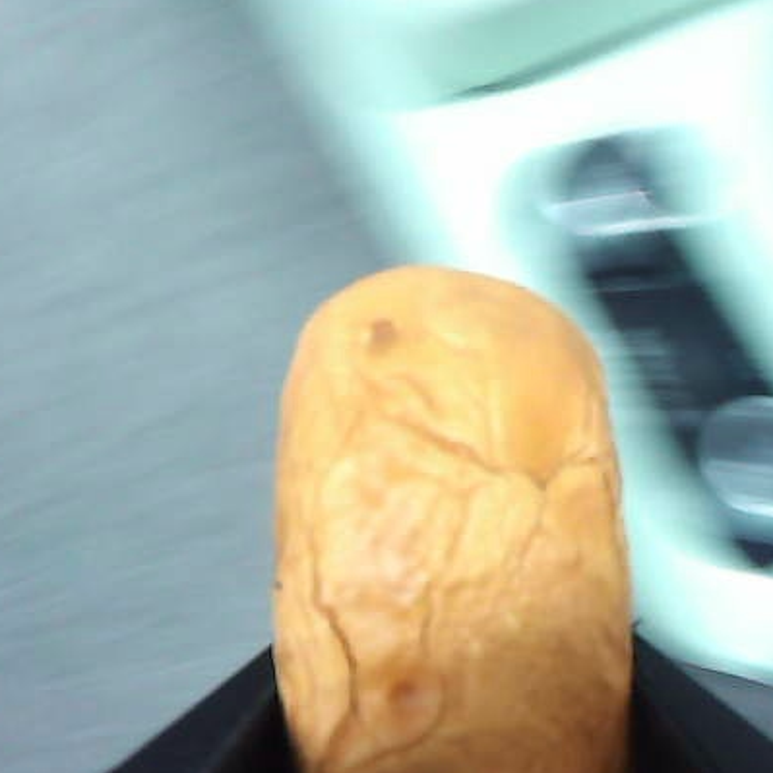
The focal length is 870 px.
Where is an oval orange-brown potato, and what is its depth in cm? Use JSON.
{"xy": [452, 620], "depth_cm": 9.3}
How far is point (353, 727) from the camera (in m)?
0.09
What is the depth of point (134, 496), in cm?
25.5
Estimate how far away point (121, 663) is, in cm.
24.2
